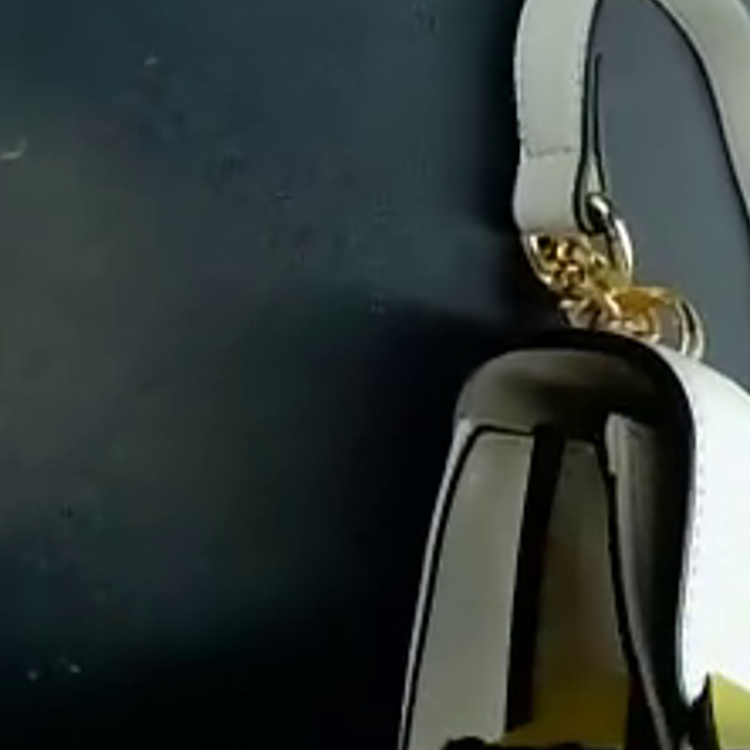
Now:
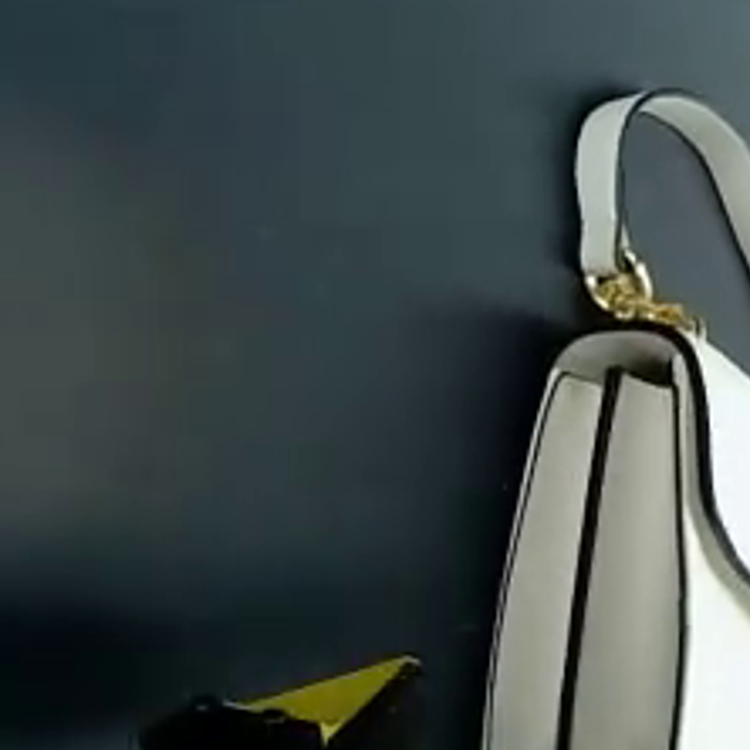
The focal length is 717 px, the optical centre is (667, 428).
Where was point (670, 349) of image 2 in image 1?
moved
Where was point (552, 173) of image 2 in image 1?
[470, 59]
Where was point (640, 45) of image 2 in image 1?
out of view
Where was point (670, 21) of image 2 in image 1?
out of view
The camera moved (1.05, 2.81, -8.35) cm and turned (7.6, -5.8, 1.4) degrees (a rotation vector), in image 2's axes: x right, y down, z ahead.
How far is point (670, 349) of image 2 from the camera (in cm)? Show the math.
Same point in image 1: it moved, so can't triangulate
Depth by eye ≈ 17.6 cm
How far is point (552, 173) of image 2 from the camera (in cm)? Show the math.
Same point in image 1: (470, 59)
Lens distortion: too large to triangulate
Depth by eye ≈ 20.2 cm
